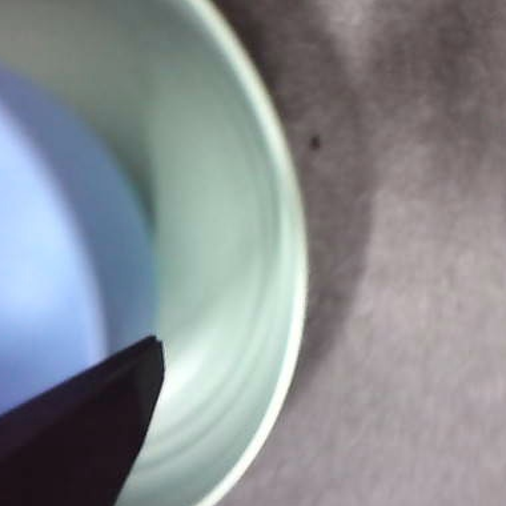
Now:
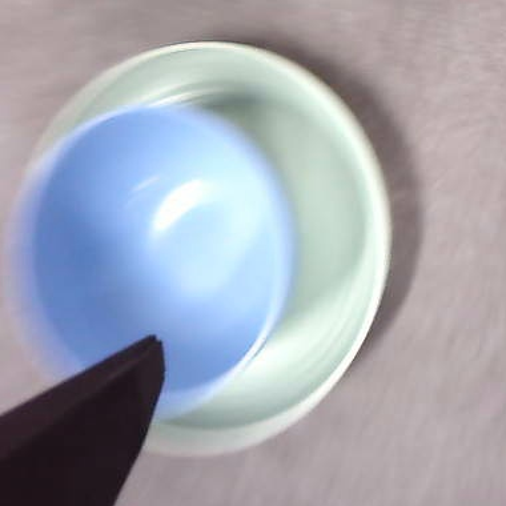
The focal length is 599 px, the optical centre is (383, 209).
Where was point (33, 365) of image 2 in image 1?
out of view
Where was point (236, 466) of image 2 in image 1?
out of view
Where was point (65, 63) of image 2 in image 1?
out of view
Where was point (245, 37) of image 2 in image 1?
out of view
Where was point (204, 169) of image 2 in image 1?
out of view
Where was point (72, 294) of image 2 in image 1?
out of view
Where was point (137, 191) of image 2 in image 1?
out of view
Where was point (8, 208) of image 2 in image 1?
out of view
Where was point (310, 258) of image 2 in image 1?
out of view
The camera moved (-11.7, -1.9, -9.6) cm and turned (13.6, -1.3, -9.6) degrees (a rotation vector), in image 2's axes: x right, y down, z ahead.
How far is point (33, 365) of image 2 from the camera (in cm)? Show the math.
In image 1: out of view, so can't triangulate
Depth ≈ 34.0 cm
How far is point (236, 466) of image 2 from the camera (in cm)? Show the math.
In image 1: out of view, so can't triangulate
Depth ≈ 30.6 cm
